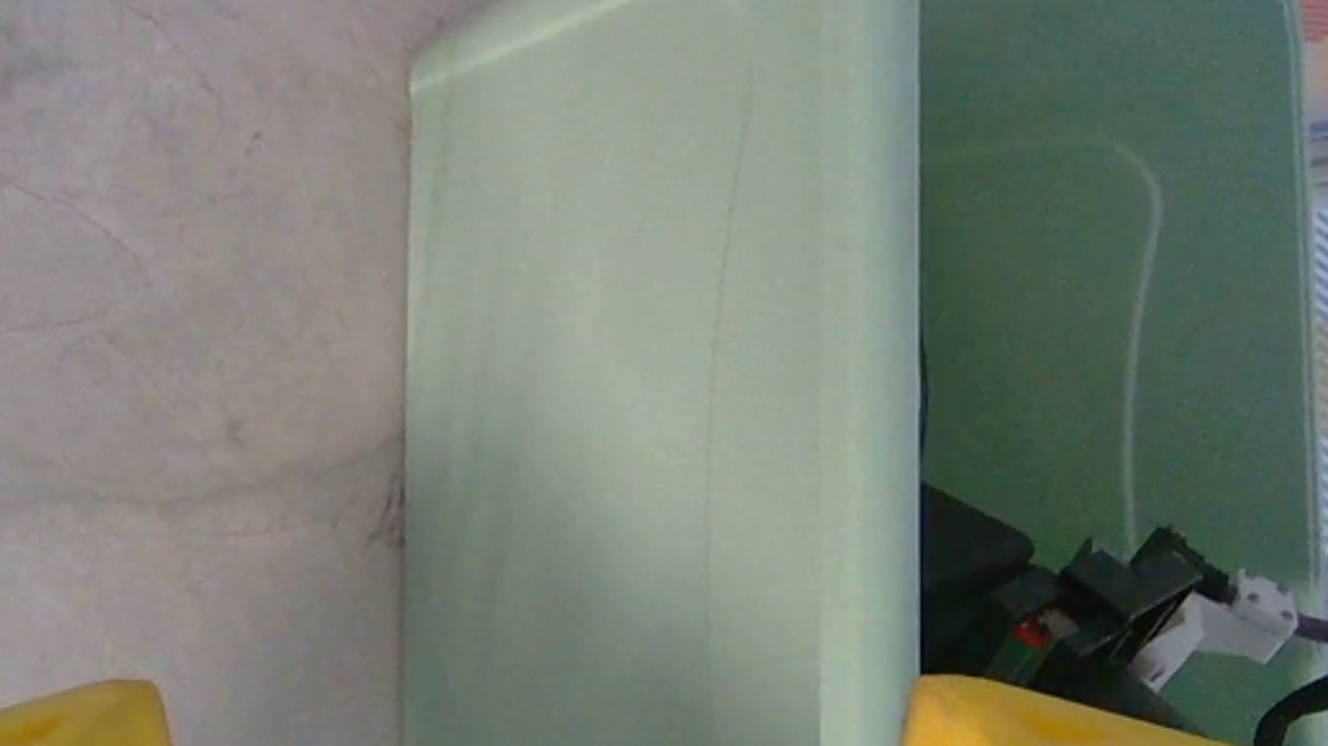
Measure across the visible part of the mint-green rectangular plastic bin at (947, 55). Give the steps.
Physical span ≈ 27.9 cm
Opposite edges: (408, 348), (1306, 348)
Span in the image = 1306 − 408 = 898 px
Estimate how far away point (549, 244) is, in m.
0.247
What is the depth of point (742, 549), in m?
0.182
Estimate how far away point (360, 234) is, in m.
0.320
